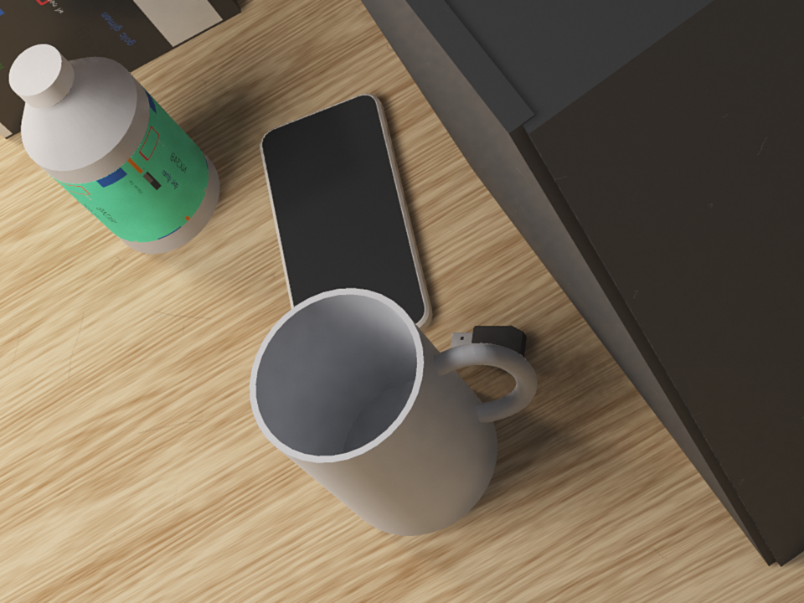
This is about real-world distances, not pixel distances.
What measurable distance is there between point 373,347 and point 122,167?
17.1cm

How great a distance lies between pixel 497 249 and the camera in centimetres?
93.7

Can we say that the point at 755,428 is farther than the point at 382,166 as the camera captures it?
No

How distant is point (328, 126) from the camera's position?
39.27 inches

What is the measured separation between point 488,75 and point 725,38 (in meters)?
0.065

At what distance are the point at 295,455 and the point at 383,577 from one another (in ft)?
0.377

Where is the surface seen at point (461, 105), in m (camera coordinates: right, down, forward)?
(0.020, -0.066, 0.599)

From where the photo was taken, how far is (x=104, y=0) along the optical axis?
1017 mm

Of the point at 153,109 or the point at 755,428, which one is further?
the point at 153,109

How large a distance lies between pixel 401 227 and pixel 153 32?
0.212 metres

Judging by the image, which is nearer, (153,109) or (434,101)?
(434,101)

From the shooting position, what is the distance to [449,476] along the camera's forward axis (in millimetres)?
848

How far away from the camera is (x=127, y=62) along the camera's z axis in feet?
3.497

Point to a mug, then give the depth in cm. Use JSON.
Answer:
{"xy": [361, 389], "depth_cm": 90.9}

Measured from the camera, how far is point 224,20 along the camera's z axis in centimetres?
106.4

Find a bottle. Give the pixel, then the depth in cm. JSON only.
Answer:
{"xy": [114, 148], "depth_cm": 92.3}

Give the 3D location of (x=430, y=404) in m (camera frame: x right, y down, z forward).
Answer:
(0.013, 0.046, 0.805)

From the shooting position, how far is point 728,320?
60.6 cm

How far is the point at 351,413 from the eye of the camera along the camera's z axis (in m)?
0.915
